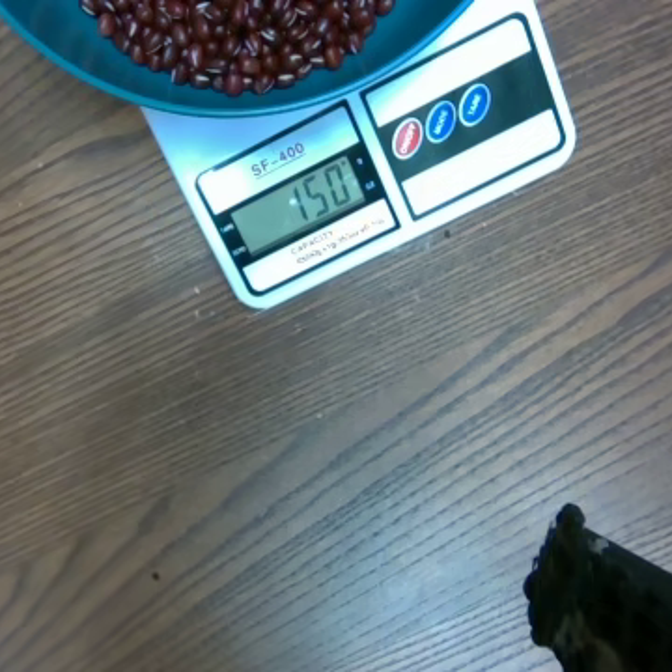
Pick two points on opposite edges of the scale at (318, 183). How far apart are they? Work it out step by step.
Real span ≈ 15.4 cm
Edge pixels: (195, 212), (562, 91)
Span in pixels = √((562 − 195)² + (212 − 91)²) = 386 px
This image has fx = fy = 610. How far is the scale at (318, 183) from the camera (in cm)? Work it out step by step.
Distance = focal length × real span ÷ span in pixels = 610 × 15.4 ÷ 386 = 24.3 cm
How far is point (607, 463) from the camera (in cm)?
28.3
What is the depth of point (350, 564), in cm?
29.7
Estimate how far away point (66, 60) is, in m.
0.161
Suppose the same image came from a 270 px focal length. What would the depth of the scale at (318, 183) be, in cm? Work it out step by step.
Distance = focal length × real span ÷ span in pixels = 270 × 15.4 ÷ 386 = 10.8 cm
